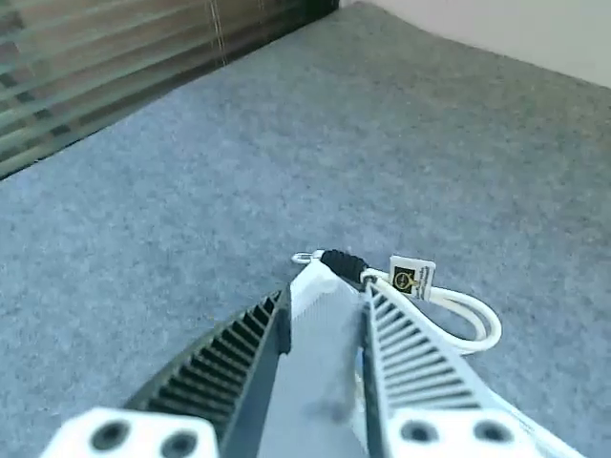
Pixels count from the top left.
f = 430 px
The extra depth of point [351, 183] over point [588, 411] is 5.4 in.
For point [472, 81] versus point [101, 373], the deeper object is point [472, 81].
The straight-line distance between point [588, 411] and point [271, 46] is 20.1 in.
